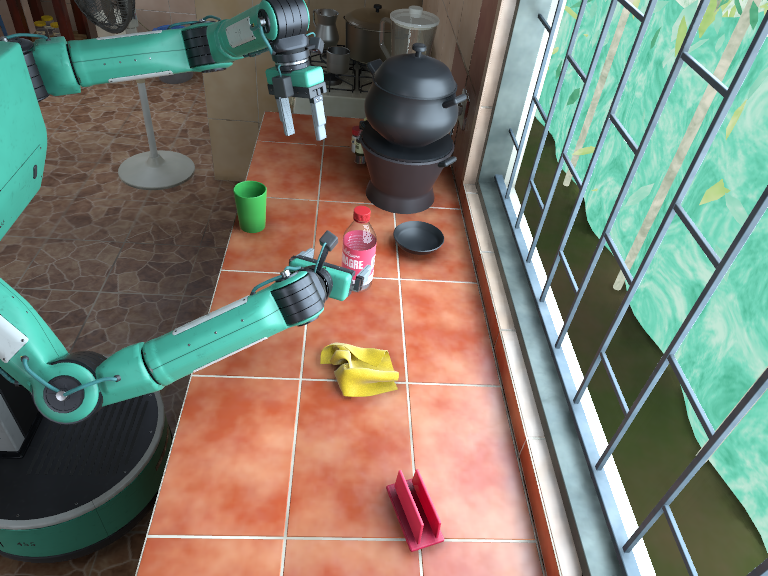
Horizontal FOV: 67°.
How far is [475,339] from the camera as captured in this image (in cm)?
120.3

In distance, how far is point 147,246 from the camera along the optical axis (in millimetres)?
2720

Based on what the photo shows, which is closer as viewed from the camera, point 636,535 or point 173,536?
point 636,535

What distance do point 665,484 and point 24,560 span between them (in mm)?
2027

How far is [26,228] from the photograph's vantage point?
2735mm

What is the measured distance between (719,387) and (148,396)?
1.97 meters

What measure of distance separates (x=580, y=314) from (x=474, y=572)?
2.02 m

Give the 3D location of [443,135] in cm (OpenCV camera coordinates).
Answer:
(14.2, -36.5, 139.4)

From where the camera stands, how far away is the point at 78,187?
302.0 cm

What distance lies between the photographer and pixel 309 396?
1.06 meters

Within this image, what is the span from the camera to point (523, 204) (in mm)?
1294

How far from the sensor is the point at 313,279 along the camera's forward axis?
0.98m

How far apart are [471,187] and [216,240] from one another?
1.62 m

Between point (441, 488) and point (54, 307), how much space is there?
204.6 cm

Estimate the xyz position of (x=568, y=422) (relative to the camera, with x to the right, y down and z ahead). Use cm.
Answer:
(30.7, 22.4, 97.0)

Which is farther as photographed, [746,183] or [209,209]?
[209,209]

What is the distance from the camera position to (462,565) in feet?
2.80

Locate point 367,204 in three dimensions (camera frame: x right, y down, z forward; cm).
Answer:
(-4.4, -22.1, 153.9)

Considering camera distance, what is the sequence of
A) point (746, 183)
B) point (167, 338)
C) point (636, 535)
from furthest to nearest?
point (746, 183) → point (167, 338) → point (636, 535)

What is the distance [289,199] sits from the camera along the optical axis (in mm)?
1522

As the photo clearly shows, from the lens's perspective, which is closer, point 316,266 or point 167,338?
point 167,338

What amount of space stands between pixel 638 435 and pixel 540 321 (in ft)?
4.40

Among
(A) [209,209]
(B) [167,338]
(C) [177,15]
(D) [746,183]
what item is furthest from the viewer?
(C) [177,15]
